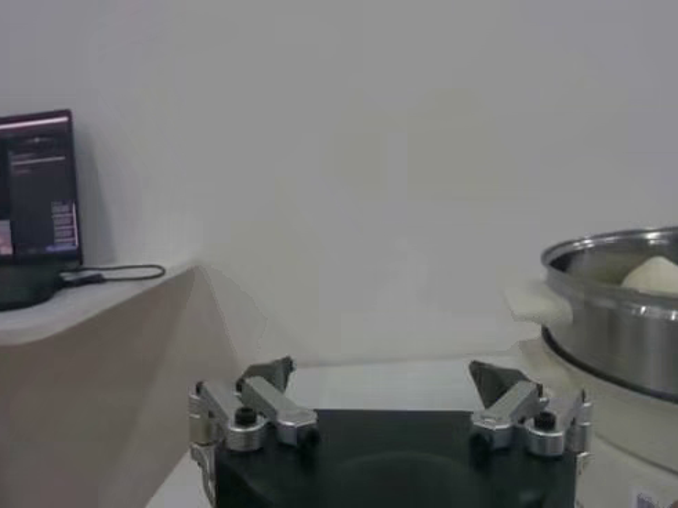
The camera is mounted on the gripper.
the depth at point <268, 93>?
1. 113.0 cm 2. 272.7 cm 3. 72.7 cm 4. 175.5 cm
3
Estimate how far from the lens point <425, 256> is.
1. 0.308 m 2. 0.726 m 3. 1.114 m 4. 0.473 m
2
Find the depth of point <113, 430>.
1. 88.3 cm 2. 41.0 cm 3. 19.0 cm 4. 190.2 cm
1
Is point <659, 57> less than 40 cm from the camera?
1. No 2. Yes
1
